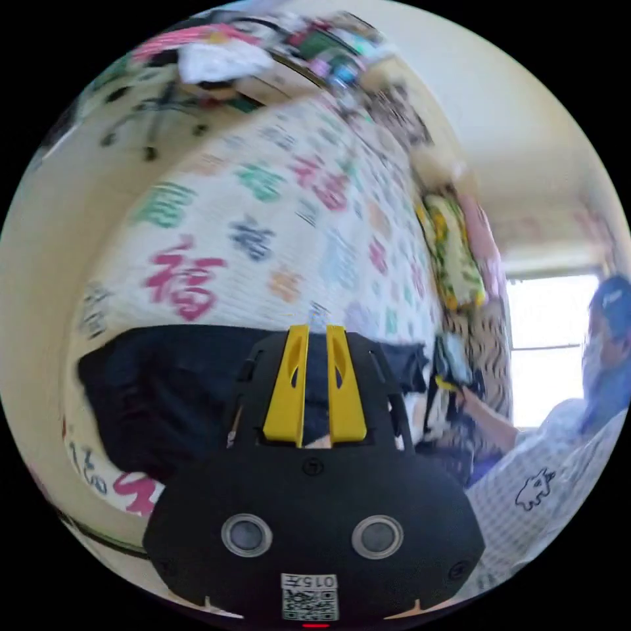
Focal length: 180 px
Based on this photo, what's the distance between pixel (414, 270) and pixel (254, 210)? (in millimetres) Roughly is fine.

roughly 732 mm

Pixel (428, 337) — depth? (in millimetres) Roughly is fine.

Depth: 846 mm.

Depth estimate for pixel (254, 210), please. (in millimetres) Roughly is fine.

About 279 mm.

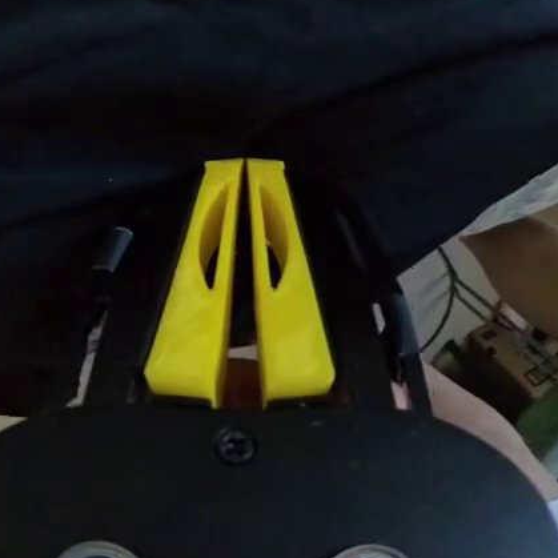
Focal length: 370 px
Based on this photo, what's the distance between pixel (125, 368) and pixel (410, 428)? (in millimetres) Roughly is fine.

roughly 51 mm

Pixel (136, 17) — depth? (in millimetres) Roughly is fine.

Depth: 98 mm.

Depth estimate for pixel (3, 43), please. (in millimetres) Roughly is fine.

About 87 mm.

